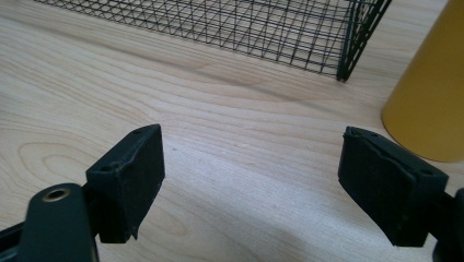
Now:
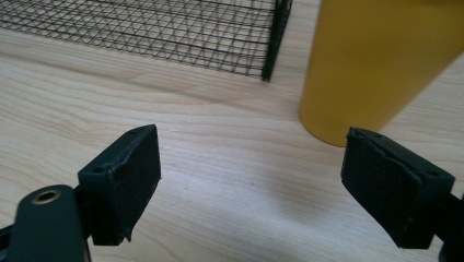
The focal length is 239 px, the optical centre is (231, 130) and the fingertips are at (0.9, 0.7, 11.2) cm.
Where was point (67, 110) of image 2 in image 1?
[136, 97]
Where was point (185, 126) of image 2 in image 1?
[260, 123]
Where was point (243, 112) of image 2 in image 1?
[321, 114]
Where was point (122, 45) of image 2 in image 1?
[185, 32]
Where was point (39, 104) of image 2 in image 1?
[108, 89]
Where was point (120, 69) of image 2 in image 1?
[186, 57]
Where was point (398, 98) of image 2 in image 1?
out of view
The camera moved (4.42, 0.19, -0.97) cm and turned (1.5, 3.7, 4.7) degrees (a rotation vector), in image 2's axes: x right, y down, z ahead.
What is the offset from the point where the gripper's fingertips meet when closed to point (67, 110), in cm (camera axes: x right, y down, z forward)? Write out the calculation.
Same point in image 1: (136, 97)
Lens distortion: small
Without the rotation = (136, 97) rotated by (-1.5, -3.7, -4.7) degrees = (116, 111)
Disparity in x = 116 - 67 = 49 px
Pixels from centre = 116 - 231 = -115 px
Depth = (focal length · move right - pixels from centre · move ahead) / disparity = (239 · 4.42 - (-115) · (-0.97)) / 49 = (1056.38 - 111.55) / 49 = 944.83 / 49 = 19.3 cm
Right of the camera ≈ -13.4 cm
Down from the camera ≈ -1.6 cm
Offset = (right, down, depth) - fingertips = (-13.4, -1.6, 19.3) - (0.9, 0.7, 11.2) = (-14.3, -2.3, 8.1) cm
If I closed now, would that point be between the fingertips? no
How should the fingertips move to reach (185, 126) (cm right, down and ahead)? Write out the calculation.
Same point in image 1: (260, 123)
Lens distortion: small
Without the rotation = (260, 123) rotated by (-1.5, -3.7, -4.7) degrees = (244, 128)
Disparity in x = 244 - 185 = 59 px
Pixels from centre = 244 - 231 = 13 px
Depth = (focal length · move right - pixels from centre · move ahead) / disparity = (239 · 4.42 - 13 · (-0.97)) / 59 = (1056.38 - (-12.61)) / 59 = 1068.99 / 59 = 18.1 cm
Right of the camera = (x - centre x) · depth / focal length = (185 - 231) · 18.1 / 239 = -3.5 cm
Down from the camera = (y - centre y) · depth / focal length = (126 - 130) · 18.1 / 239 = -0.3 cm
Offset = (right, down, depth) - fingertips = (-3.5, -0.3, 18.1) - (0.9, 0.7, 11.2) = (-4.4, -1.0, 6.9) cm
If I closed now, would that point be between the fingertips? no
